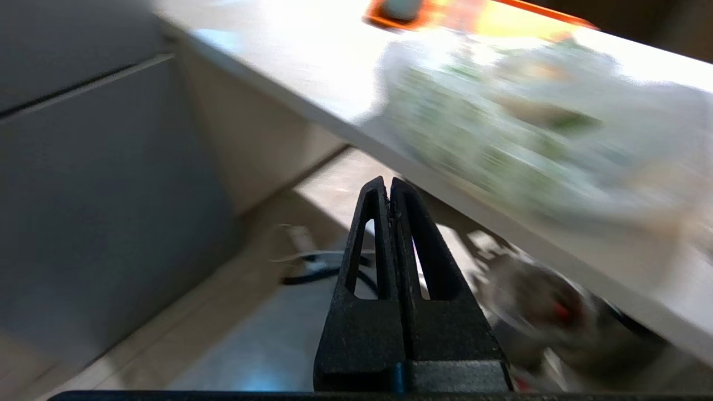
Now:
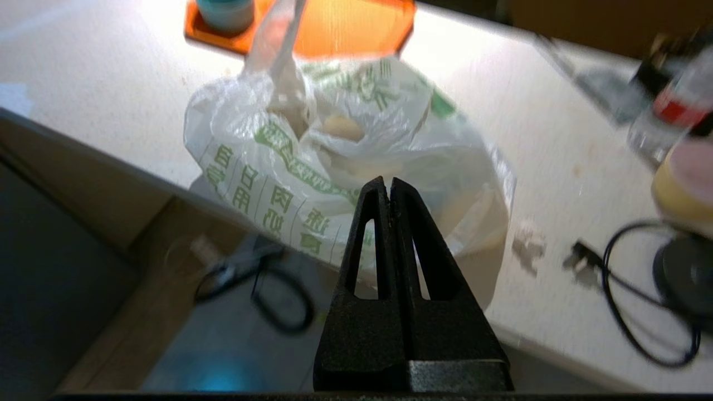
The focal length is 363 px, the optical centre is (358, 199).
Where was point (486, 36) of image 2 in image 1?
[655, 57]
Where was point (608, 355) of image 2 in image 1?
out of view
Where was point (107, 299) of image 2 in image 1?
[212, 255]
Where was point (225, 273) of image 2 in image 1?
[317, 263]
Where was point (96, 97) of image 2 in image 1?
[287, 49]
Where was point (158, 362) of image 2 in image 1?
[236, 327]
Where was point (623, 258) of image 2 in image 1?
out of view
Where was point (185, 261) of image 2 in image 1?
[282, 244]
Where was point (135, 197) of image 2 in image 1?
[260, 174]
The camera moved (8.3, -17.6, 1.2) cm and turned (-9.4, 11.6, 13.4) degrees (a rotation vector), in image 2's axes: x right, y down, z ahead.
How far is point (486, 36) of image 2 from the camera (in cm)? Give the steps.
Match in image 1: (655, 57)
Lens distortion: small
With the camera's turn undone = (655, 57) rotated by (9.4, -11.6, -13.4) degrees = (525, -50)
Parallax in y = -50 - 36 = -86 px
Pixels from centre = -50 - 199 = -249 px
Depth = (focal length * move down - pixels from centre * move ahead) / parallax = (363 * (-17.6) - (-249) * 1.2) / (-86) = (-6388.8 - (-298.8)) / (-86) = -6090 / (-86) = 70.8 cm
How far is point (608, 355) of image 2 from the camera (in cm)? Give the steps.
Match in image 1: out of view, so can't triangulate
Depth ~ 39.6 cm
